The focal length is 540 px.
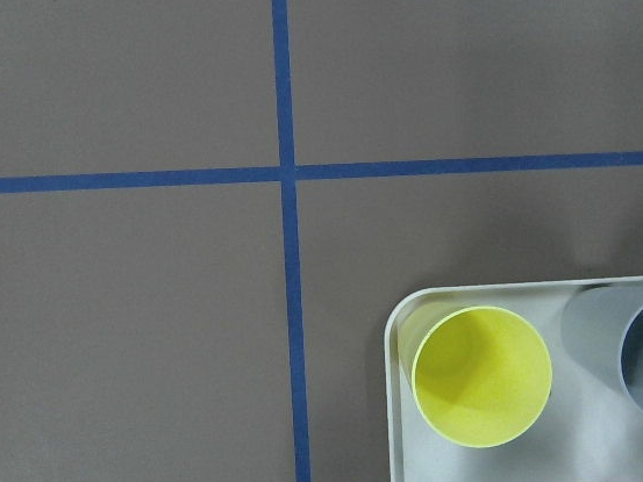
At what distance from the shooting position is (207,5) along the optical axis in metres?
0.353

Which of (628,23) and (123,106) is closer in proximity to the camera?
(123,106)

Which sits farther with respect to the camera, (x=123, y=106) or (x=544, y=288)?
(x=544, y=288)

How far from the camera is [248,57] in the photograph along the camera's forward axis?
0.356 meters

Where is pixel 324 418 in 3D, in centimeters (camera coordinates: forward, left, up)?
(36.7, -0.2, -12.1)

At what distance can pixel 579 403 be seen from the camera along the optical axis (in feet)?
1.250

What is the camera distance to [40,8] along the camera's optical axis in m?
0.345

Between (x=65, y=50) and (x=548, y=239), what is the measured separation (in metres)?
0.346

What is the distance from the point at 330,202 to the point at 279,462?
17.9 cm

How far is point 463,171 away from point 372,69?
0.093 meters

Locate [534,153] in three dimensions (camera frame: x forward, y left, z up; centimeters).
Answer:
(37.3, -14.7, 6.0)

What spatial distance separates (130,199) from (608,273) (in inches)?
13.07

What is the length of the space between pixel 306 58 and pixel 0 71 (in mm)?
196

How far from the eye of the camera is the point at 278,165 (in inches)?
14.15

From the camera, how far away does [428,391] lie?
0.353 meters

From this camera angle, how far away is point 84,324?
1.159ft

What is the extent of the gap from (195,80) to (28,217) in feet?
0.458

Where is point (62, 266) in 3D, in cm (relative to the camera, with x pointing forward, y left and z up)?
(35.1, 16.8, -1.7)

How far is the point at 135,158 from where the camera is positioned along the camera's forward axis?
352mm

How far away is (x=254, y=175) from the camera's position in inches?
14.11
